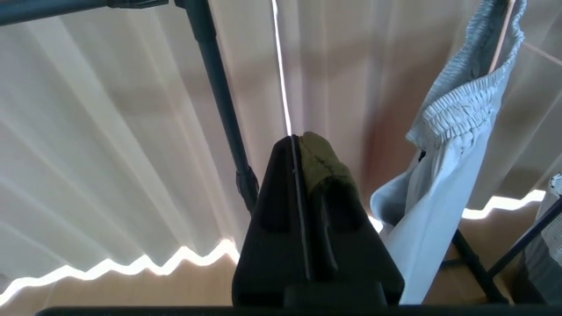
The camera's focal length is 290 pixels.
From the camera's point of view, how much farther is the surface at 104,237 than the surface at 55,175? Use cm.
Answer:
28.4 cm.
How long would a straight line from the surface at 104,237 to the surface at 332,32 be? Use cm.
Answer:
109.1 cm.
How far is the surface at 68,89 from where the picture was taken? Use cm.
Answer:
62.0 cm.
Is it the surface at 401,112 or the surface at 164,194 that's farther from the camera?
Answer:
The surface at 164,194.
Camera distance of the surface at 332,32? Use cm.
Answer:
59.2 cm.
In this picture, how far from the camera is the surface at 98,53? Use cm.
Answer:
56.9 cm.
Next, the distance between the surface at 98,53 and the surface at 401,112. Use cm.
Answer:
73.3 cm.
